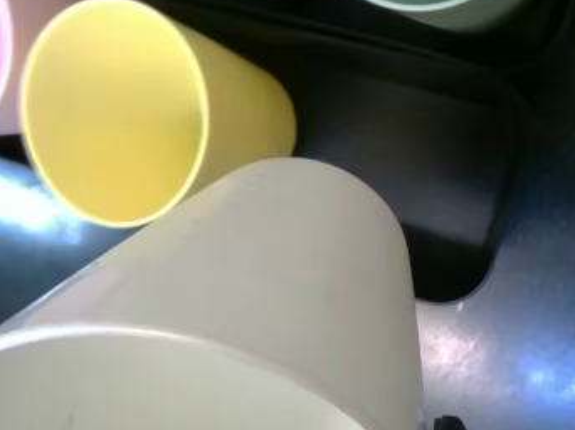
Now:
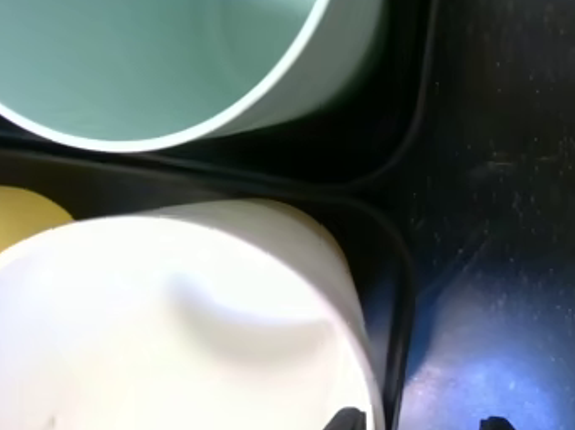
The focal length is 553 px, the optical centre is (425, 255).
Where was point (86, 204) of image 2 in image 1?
[308, 87]
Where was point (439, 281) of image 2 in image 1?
[550, 166]
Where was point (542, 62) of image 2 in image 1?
out of view
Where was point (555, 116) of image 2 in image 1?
out of view
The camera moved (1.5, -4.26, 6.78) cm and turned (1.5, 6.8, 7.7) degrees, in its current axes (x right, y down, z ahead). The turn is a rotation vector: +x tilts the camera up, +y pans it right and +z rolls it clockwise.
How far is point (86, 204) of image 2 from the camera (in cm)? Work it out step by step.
Same point in image 1: (308, 87)
Lens distortion: small
Corrected for the turn = (308, 87) rotated by (-1.5, -6.8, -7.7) degrees = (217, 119)
Disparity in x = 217 - 86 = 131 px
Pixels from centre = 217 - 425 = -208 px
Depth = (focal length · move right - pixels from centre · move ahead) / disparity = (553 · 1.5 - (-208) · 6.78) / 131 = (829.5 - (-1410.24)) / 131 = 2239.74 / 131 = 17.1 cm
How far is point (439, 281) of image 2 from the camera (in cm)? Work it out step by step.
Same point in image 1: (550, 166)
Lens distortion: small
Corrected for the turn = (550, 166) rotated by (-1.5, -6.8, -7.7) degrees = (471, 171)
Disparity in y = 171 - 281 = -110 px
Pixels from centre = 171 - 255 = -84 px
Depth = (focal length · move down - pixels from centre · move ahead) / disparity = (553 · (-4.26) - (-84) · 6.78) / (-110) = (-2355.78 - (-569.52)) / (-110) = -1786.26 / (-110) = 16.2 cm
